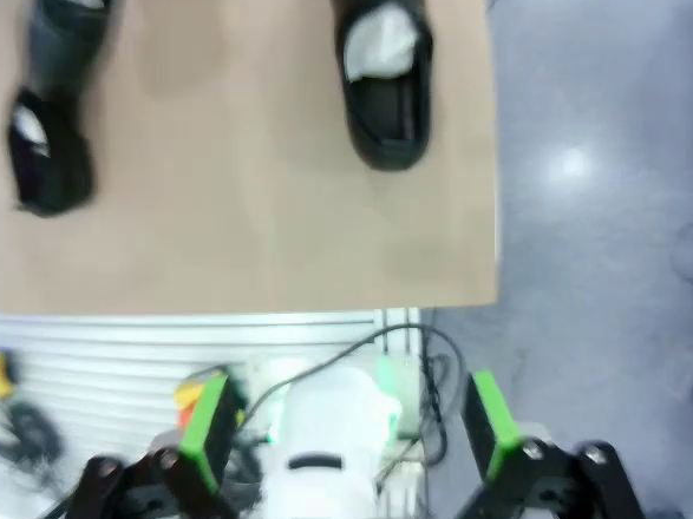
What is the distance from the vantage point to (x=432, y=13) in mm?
361

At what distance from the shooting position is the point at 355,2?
11.12 inches

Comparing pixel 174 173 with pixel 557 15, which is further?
pixel 557 15

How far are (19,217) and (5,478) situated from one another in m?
0.750

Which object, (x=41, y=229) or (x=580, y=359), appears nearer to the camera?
(x=41, y=229)

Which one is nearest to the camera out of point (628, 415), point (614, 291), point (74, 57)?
point (74, 57)

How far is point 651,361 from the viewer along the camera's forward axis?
1.340 m

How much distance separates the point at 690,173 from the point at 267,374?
1.568m

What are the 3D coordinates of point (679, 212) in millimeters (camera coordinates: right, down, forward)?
(1207, -170, 1219)

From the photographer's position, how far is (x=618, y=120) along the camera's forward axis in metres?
1.179

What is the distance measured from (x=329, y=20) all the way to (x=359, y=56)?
96mm

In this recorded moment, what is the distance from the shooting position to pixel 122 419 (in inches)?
25.27

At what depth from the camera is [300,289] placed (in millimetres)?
428

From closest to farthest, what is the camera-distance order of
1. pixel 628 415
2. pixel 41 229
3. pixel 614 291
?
pixel 41 229, pixel 614 291, pixel 628 415

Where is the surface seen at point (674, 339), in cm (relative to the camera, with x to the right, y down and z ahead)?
(128.7, 31.1, 131.5)

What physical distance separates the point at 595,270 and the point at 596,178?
30.9 cm

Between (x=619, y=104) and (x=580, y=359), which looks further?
(x=580, y=359)

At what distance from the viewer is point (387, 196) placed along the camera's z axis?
0.402 meters

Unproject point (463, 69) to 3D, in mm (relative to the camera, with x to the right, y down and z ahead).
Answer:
(111, -181, 371)

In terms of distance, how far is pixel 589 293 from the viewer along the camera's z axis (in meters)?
1.303

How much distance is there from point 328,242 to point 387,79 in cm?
16.3

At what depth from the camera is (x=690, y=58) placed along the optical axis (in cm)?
109.7

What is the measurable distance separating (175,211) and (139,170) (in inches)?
2.39
